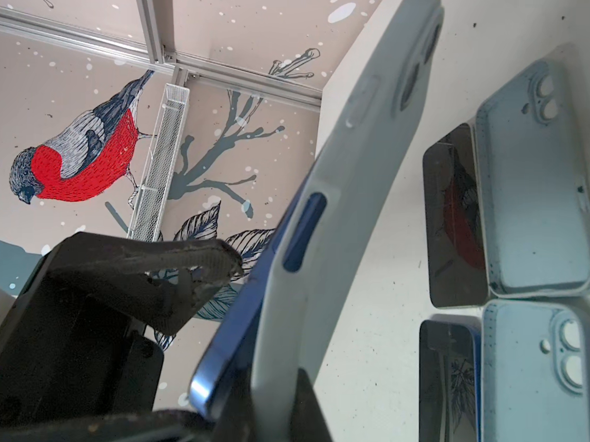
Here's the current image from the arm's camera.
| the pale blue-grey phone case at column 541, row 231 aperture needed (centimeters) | 7 |
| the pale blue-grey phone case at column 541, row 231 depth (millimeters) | 234 |
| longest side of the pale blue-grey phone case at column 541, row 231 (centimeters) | 15 |
